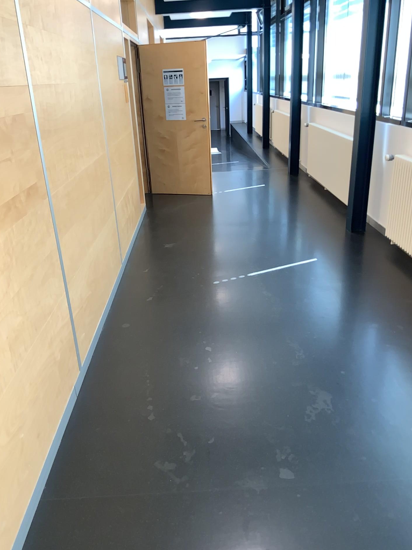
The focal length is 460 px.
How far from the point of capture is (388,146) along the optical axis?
171 inches

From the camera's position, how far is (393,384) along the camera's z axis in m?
2.46

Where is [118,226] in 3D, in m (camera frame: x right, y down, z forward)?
(-0.75, -0.41, 3.96)

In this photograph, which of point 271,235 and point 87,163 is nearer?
point 87,163

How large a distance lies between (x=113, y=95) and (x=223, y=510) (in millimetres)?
3462

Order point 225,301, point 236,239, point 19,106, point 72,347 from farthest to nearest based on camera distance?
point 236,239
point 225,301
point 72,347
point 19,106

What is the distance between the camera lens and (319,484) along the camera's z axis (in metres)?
1.89

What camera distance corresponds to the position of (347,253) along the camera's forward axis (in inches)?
169

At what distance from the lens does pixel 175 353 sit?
2.85 metres

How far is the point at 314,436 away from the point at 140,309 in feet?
5.48

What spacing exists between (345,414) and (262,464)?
1.73ft

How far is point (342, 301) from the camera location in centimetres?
339

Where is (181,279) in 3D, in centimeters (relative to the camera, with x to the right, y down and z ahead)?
(-21, 4, 389)

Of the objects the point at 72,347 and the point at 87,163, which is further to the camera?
the point at 87,163

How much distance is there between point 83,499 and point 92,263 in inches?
58.8

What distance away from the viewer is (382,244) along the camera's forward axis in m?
4.49

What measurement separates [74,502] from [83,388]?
74 cm

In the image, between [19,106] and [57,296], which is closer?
[19,106]

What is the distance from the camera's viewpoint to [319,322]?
3111 mm

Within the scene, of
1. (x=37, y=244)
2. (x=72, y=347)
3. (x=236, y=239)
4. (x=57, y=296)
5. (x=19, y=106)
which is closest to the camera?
(x=19, y=106)

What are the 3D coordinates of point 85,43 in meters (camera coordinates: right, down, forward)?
(-0.80, -1.54, 3.06)

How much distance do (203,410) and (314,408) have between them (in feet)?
1.83

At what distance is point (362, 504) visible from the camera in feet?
5.90
